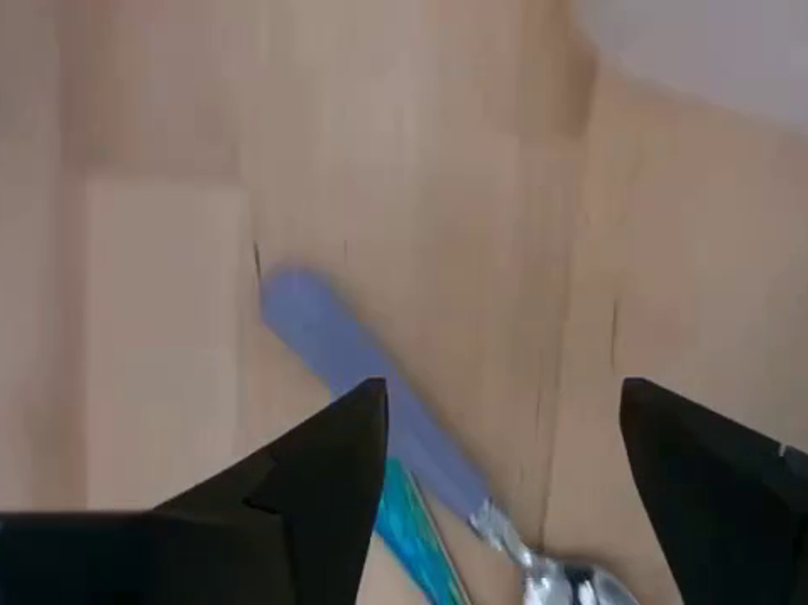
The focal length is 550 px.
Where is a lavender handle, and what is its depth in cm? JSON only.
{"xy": [308, 316], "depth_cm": 14.6}
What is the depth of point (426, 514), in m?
0.16
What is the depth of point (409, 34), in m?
0.14
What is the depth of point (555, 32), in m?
0.14
